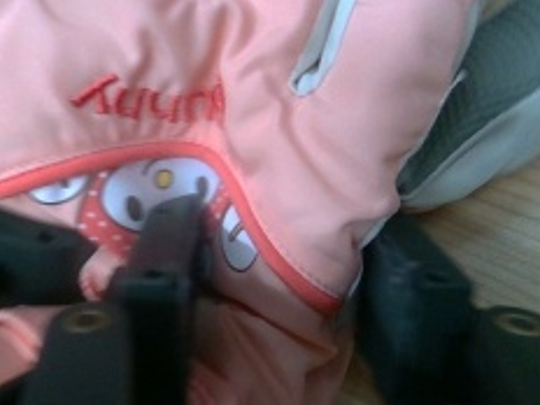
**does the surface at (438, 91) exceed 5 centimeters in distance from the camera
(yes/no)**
yes

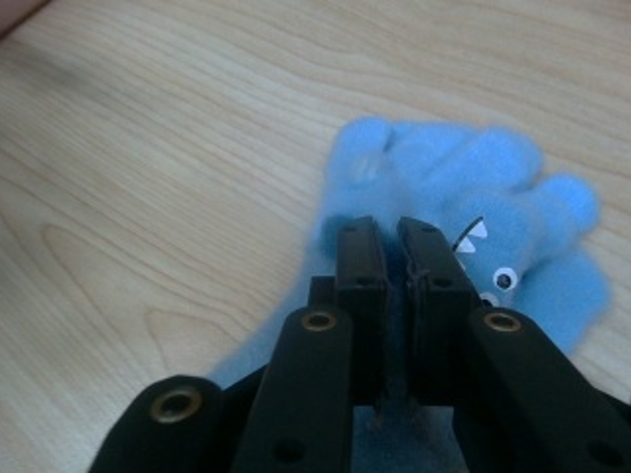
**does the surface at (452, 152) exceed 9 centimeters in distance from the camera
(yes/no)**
yes

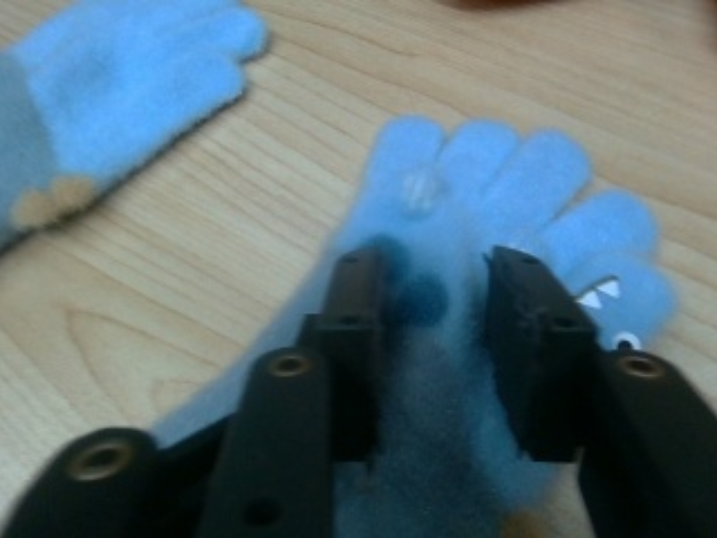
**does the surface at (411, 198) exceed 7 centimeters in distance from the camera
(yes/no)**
yes

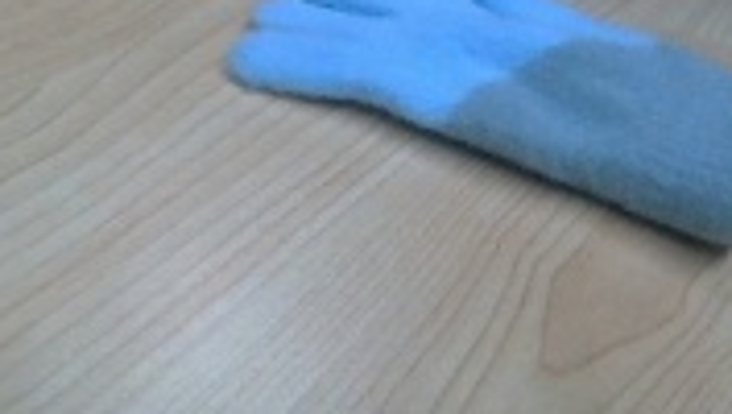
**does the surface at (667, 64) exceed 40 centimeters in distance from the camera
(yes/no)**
no

